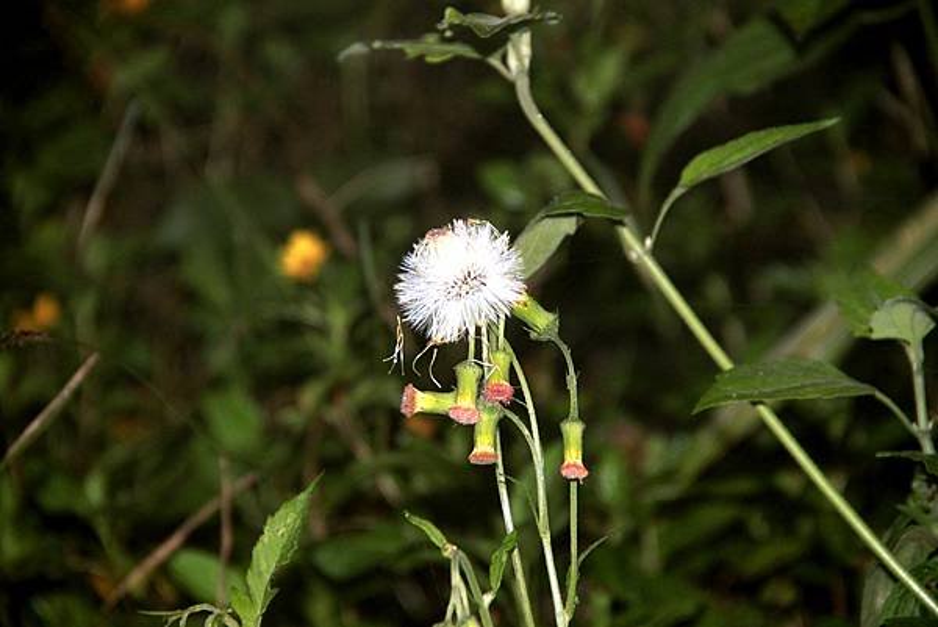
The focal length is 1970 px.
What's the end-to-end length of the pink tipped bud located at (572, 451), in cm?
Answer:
1.2
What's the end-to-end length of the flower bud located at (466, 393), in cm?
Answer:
1.2
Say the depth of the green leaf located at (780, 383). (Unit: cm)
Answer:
39.9
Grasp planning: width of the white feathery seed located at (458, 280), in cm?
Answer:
2.4
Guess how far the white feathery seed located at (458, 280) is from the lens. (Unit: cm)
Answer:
36.5
